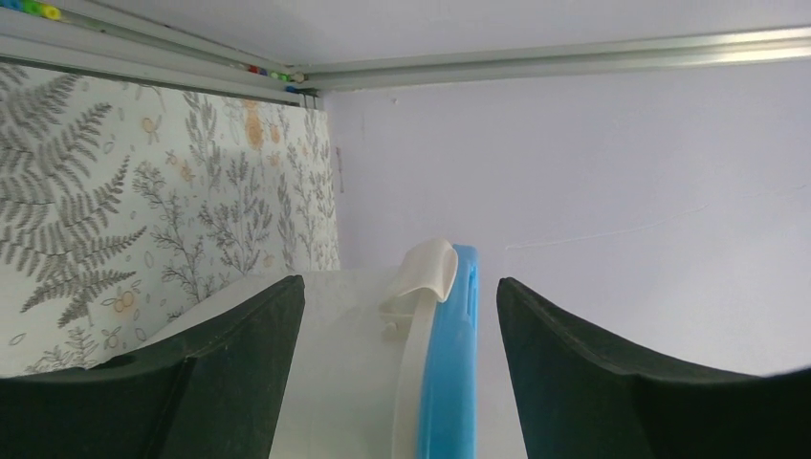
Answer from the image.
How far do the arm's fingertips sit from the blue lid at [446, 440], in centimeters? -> 6.0 centimeters
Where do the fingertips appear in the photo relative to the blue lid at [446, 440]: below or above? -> above
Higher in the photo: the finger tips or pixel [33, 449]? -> the finger tips
